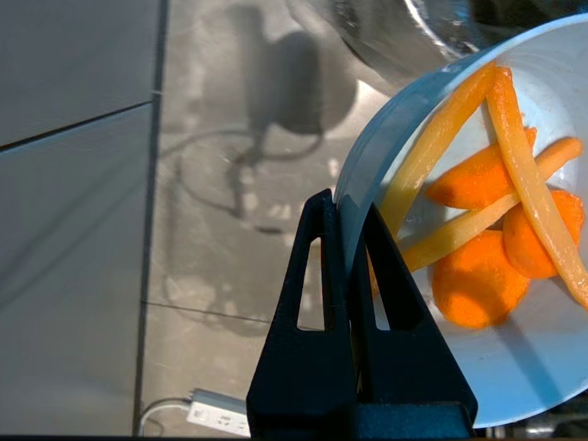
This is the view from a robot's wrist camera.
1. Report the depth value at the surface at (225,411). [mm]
780mm
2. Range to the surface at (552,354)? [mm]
144mm
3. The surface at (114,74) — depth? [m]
0.387m
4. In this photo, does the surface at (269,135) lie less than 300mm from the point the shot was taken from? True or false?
false
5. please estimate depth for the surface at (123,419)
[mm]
641mm
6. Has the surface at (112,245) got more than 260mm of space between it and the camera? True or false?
true
